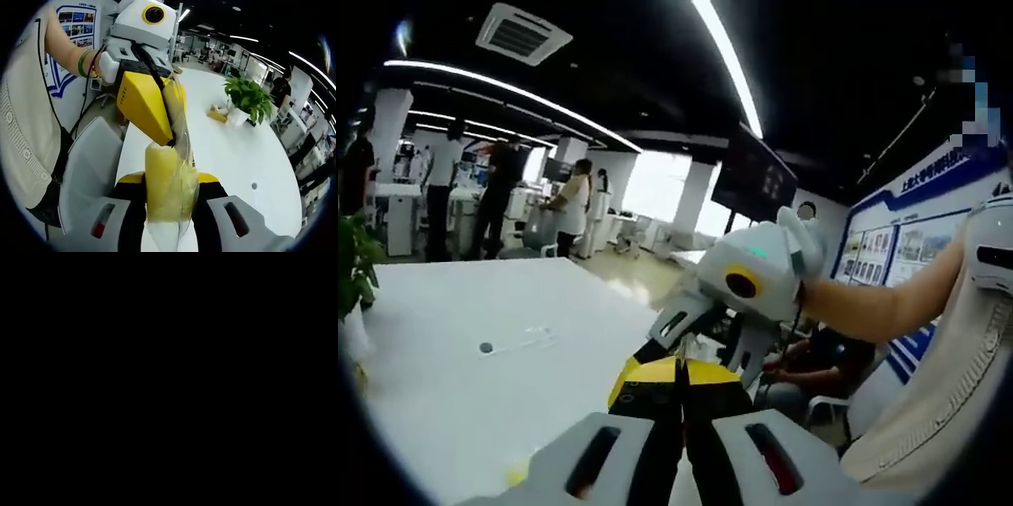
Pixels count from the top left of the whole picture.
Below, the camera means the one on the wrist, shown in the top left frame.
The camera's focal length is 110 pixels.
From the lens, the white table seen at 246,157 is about 473 mm away.
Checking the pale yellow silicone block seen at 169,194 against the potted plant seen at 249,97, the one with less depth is the pale yellow silicone block.
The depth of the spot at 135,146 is 460 mm.
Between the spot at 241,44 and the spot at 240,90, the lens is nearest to the spot at 240,90.
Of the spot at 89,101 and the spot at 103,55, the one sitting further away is the spot at 89,101.
